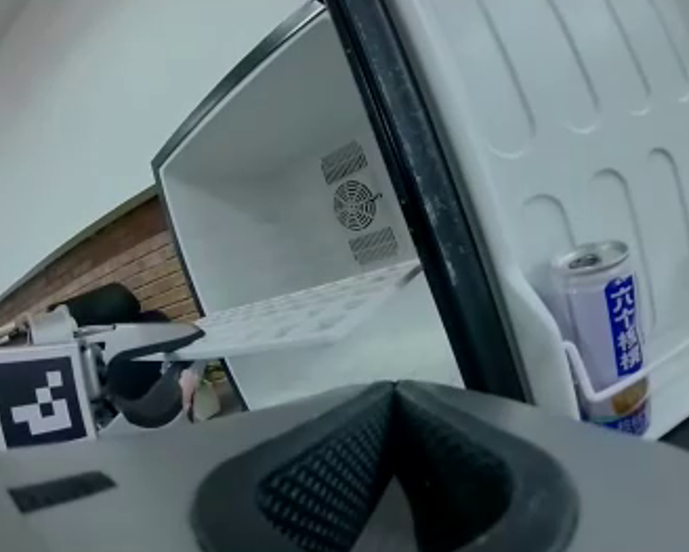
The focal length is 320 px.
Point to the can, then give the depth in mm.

column 599, row 328, 137 mm

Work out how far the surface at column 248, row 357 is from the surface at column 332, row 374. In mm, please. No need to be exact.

135 mm.

